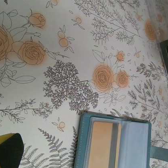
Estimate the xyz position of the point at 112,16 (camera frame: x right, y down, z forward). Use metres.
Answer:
(0.046, -0.111, 0.254)

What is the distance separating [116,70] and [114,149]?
120 millimetres

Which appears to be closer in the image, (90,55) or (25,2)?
(25,2)

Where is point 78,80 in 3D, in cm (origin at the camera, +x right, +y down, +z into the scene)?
(-0.7, -0.4, 20.9)

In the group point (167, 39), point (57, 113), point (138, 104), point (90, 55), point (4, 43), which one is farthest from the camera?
point (167, 39)

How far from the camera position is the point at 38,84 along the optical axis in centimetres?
17.9

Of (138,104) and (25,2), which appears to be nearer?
(25,2)

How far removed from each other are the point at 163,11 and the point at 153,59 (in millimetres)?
135

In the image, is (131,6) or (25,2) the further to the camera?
(131,6)

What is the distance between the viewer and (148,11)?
1.041 feet

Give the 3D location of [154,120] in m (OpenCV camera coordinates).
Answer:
(0.140, 0.073, 0.301)

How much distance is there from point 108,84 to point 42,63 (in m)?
0.104

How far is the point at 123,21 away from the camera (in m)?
0.269

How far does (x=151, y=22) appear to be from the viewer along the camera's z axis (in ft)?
1.051

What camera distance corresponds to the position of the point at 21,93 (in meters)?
0.168

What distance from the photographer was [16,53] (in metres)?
0.168

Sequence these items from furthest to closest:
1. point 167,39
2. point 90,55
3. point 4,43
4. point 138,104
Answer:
point 167,39
point 138,104
point 90,55
point 4,43

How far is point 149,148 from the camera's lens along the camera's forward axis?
0.273 m

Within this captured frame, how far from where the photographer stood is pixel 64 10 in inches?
8.03

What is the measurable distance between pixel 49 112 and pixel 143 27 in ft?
0.809

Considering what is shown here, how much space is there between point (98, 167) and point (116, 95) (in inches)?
4.21

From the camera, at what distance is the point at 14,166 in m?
0.088

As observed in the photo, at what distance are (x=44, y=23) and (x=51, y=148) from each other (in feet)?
0.478
